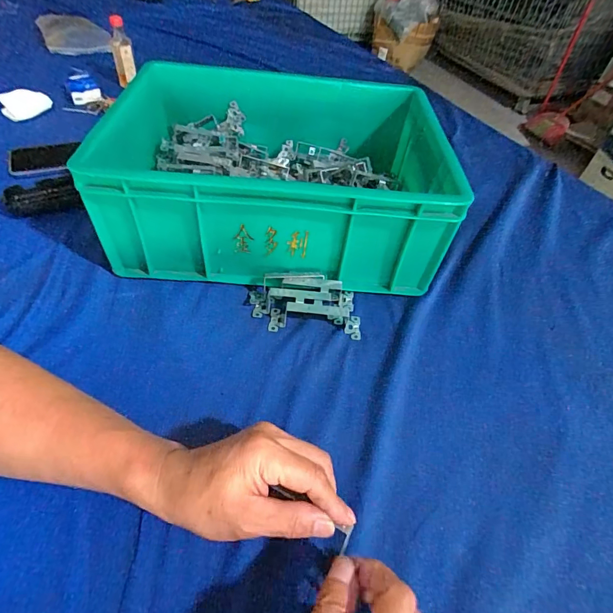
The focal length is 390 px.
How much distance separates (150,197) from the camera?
1.293 feet

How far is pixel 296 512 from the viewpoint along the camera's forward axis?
0.271 m

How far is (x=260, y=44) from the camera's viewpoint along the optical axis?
1.251 metres

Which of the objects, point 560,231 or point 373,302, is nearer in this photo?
point 373,302

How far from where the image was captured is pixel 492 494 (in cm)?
34.7

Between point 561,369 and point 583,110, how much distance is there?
8.358 feet

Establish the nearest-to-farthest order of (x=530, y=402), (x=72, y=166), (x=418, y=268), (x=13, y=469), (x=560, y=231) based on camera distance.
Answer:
(x=13, y=469) → (x=72, y=166) → (x=530, y=402) → (x=418, y=268) → (x=560, y=231)

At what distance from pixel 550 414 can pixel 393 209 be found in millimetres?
267

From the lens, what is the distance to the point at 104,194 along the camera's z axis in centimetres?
38.7

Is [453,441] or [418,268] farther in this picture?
[418,268]

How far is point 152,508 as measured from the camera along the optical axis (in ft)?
0.904

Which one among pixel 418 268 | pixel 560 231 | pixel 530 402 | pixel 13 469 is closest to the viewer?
pixel 13 469

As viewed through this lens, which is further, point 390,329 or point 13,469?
point 390,329

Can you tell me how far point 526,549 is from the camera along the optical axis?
1.039 ft

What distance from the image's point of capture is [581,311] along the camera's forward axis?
50.7 centimetres

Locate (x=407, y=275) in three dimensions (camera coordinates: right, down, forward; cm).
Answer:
(12.5, -3.8, 48.1)

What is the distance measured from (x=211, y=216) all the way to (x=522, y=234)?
472mm

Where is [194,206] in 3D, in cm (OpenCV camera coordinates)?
(-11.5, -10.3, 40.2)

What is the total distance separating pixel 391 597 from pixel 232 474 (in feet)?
0.391

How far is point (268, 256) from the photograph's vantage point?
1.505ft

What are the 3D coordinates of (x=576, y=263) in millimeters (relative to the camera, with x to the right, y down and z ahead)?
(392, -62, 568)

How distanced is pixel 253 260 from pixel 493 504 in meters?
0.344

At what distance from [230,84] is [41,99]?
1.227ft
